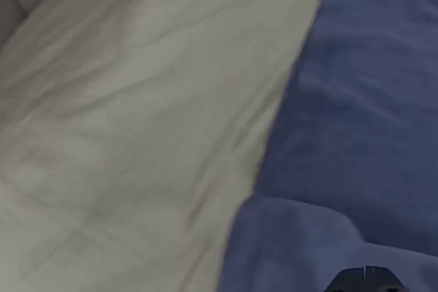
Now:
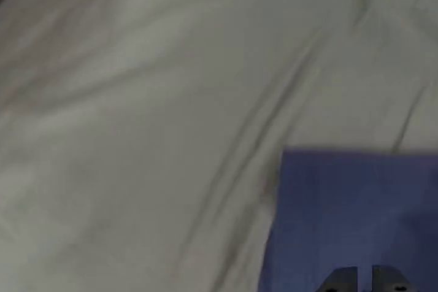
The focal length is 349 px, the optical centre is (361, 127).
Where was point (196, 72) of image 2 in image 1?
[194, 83]
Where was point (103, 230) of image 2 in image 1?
[105, 217]
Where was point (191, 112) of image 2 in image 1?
[188, 117]
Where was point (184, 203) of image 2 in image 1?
[176, 194]
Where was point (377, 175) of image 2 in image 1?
[348, 172]
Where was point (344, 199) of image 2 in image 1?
[316, 193]
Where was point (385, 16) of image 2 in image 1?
[366, 31]
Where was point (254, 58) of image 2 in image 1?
[246, 71]
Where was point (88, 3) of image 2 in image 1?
[102, 23]
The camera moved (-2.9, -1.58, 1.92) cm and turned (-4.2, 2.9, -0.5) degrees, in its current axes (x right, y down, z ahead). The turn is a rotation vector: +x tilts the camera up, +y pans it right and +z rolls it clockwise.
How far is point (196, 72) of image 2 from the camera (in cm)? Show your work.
In image 1: (194, 83)
Lens distortion: too large to triangulate
Estimated depth ≈ 22.7 cm
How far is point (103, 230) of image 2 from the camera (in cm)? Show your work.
In image 1: (105, 217)
Lens distortion: too large to triangulate
Estimated depth ≈ 16.2 cm
